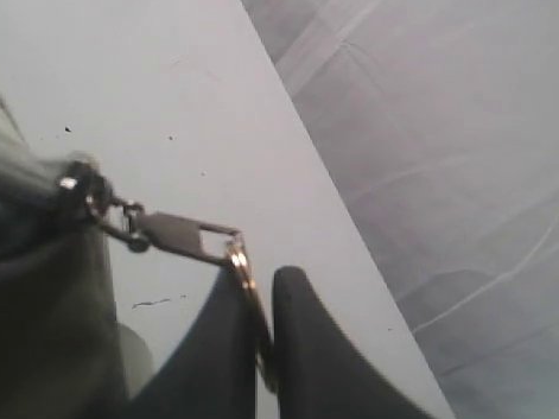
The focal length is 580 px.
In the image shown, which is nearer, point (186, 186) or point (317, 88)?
point (186, 186)

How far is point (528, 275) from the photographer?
0.53 meters

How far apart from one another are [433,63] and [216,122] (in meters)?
0.23

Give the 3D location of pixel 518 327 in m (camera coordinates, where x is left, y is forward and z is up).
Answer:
(-0.211, 0.544, -0.103)

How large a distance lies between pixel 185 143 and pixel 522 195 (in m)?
0.30

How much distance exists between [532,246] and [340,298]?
17.8 cm

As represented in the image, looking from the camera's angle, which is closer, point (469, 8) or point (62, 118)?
point (62, 118)

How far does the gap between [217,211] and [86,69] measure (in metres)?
0.15

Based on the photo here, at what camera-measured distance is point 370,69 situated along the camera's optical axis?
0.64 metres

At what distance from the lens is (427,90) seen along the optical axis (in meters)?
0.59

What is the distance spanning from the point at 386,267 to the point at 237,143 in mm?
221

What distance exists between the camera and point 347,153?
668 millimetres

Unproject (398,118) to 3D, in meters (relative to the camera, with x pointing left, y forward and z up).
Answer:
(-0.125, 0.619, 0.097)

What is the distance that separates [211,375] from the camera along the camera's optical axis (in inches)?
3.21

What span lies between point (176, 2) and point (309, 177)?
0.772 ft

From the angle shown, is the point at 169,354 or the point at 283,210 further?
the point at 283,210

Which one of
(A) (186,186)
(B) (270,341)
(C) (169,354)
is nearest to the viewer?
(B) (270,341)

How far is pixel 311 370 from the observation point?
0.08 m

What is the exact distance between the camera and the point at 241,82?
0.60m

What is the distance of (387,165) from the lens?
24.79 inches

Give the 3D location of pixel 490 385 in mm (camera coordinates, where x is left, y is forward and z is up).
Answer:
(-193, 566, -160)

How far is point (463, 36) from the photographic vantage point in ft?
1.85

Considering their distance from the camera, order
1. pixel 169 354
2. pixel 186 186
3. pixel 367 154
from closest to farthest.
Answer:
pixel 169 354 < pixel 186 186 < pixel 367 154
